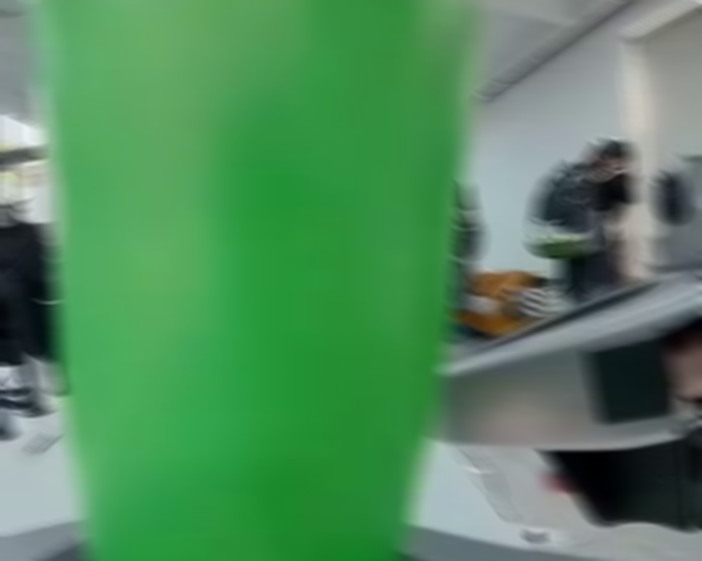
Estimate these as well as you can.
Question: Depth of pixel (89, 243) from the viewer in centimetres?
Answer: 4.6 centimetres

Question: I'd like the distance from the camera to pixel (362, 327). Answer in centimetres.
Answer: 5.6 centimetres

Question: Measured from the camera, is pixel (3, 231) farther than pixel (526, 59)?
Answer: no

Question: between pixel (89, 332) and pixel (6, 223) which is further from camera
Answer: pixel (6, 223)

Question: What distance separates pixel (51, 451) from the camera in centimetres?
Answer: 43.6 centimetres

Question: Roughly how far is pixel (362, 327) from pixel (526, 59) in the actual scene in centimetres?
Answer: 450.5 centimetres

